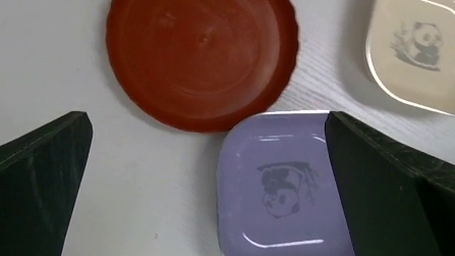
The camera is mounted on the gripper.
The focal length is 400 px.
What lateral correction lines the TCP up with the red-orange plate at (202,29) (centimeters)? left by 1.2 cm
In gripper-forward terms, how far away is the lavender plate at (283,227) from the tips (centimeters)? 3.8 cm
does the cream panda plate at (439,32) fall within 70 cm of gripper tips yes
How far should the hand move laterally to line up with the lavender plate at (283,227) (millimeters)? right by 62 mm
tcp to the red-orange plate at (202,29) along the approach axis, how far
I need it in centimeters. 18.3 cm
